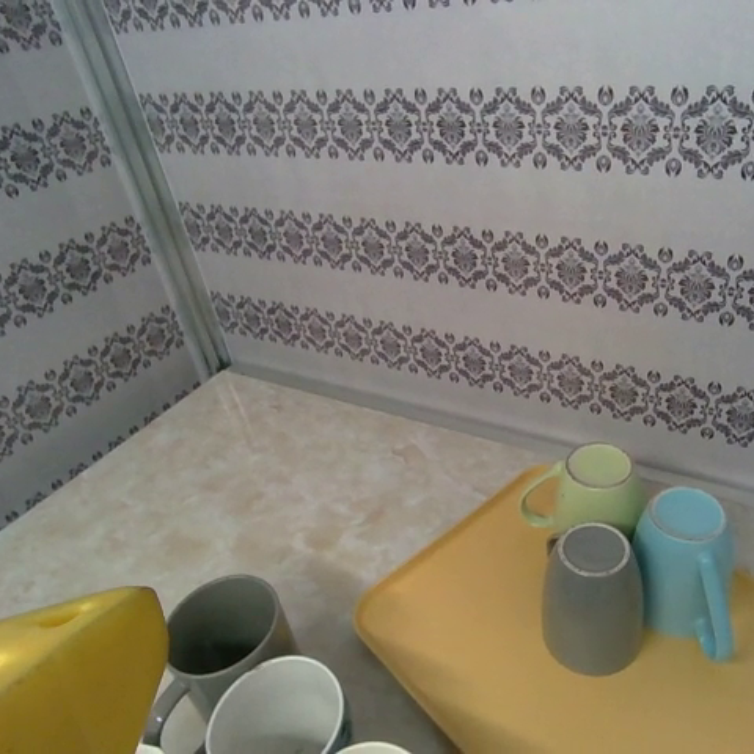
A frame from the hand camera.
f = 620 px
**Question:** by how far is the dark grey mug seen at column 230, row 627 above or below the gripper axis in the wrist cam image
**Answer:** down 293 millimetres

**Question:** Does aligning the hand with the dark grey mug seen at column 230, row 627 involve moving right?
**Answer:** no

**Question:** Give the along-axis distance from the fingertip plane to the green mug seen at column 599, row 487.
**Answer:** approximately 344 millimetres

**Question:** Must the end effector translate rightward to align with the green mug seen at column 599, row 487?
**Answer:** yes

**Question:** Measure how far the light blue mug seen at column 682, row 545 is from the gripper's fingertips.
**Answer:** approximately 396 millimetres

**Question:** Forward distance along the tool axis, fingertips to the dark grey mug seen at column 230, row 627?
**Answer:** approximately 267 millimetres

